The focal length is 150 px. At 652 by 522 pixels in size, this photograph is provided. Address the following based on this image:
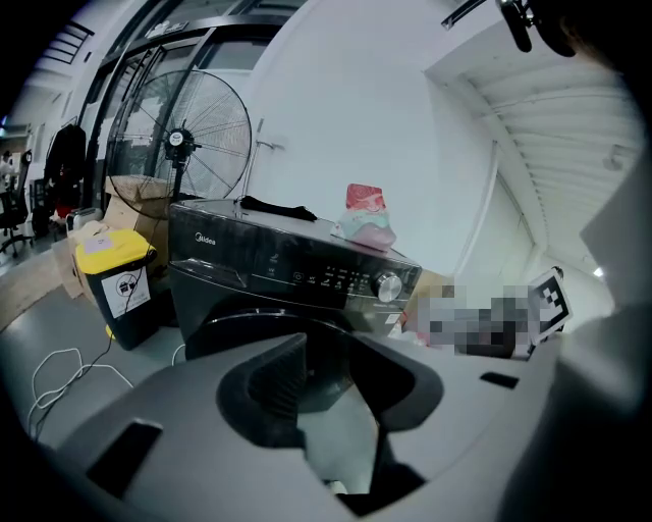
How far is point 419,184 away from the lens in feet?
3.236

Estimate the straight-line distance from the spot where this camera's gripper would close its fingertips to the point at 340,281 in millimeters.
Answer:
197

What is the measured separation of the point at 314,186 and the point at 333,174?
14.2cm

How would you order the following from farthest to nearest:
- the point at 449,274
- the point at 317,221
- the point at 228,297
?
the point at 449,274, the point at 317,221, the point at 228,297

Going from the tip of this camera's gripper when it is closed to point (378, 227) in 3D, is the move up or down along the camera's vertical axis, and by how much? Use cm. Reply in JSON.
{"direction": "up", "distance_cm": 12.1}

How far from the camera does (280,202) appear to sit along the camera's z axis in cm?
90.1

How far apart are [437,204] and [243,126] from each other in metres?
1.514

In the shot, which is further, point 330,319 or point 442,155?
point 442,155

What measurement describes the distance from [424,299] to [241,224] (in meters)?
1.599

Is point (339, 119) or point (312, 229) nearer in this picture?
point (312, 229)

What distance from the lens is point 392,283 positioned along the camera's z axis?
320 mm

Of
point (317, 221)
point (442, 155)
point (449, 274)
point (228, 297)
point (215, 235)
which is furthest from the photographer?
point (449, 274)

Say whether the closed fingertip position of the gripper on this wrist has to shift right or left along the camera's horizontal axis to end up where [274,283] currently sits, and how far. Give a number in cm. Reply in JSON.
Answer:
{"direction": "left", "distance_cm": 10.7}

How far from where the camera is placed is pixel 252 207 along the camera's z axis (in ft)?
1.310

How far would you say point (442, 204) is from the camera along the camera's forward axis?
108.2cm

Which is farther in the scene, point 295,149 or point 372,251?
point 295,149

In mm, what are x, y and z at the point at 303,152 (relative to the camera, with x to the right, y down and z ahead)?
(-138, -657, 813)

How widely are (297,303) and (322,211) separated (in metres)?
0.773

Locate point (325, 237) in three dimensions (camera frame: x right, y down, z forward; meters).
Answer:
(-0.001, -0.048, 0.308)

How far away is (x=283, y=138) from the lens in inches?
30.06

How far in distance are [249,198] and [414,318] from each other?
5.347 ft

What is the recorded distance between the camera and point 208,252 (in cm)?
25.0

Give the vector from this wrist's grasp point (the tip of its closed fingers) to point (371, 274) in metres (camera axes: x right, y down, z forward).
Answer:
(0.088, -0.024, 0.206)

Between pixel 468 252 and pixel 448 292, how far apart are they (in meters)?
0.495

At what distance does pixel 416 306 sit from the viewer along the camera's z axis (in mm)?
1381

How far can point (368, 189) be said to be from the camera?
1.380 ft

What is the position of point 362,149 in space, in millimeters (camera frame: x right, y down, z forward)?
(233, -720, 851)
